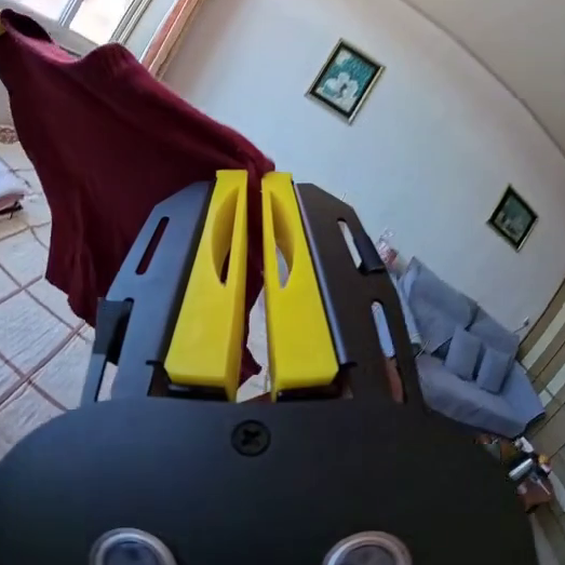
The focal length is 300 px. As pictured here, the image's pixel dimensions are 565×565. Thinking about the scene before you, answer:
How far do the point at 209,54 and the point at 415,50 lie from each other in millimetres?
2020

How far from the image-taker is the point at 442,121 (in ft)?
8.04

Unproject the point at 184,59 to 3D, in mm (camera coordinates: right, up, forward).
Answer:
(-923, 2058, 2220)

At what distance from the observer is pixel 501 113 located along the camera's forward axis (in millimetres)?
2376

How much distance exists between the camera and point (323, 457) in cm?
5.1

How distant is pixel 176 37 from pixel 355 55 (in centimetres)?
168.4

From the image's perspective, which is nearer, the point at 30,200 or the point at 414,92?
the point at 30,200

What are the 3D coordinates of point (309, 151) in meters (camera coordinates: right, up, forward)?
(0.266, 1.197, 2.618)

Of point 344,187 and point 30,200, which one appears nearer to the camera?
point 30,200

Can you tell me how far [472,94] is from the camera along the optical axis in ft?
7.60

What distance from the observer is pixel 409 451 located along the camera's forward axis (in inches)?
2.05

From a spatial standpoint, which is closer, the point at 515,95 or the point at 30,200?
the point at 30,200

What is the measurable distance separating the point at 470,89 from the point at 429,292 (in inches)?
81.82

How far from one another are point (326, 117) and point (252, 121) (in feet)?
2.31

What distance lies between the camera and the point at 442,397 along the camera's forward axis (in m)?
2.35

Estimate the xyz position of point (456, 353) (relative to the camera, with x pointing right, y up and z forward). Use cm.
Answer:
(170.0, -76.6, 273.9)

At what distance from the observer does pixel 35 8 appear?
915 mm

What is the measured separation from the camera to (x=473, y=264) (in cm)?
304.9

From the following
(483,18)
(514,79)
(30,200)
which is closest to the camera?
(30,200)

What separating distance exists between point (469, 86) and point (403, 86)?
2.488ft

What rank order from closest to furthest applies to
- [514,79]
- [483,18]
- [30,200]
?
[30,200]
[483,18]
[514,79]

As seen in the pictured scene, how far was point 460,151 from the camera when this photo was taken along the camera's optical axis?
2.57 metres

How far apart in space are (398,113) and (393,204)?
0.88 meters
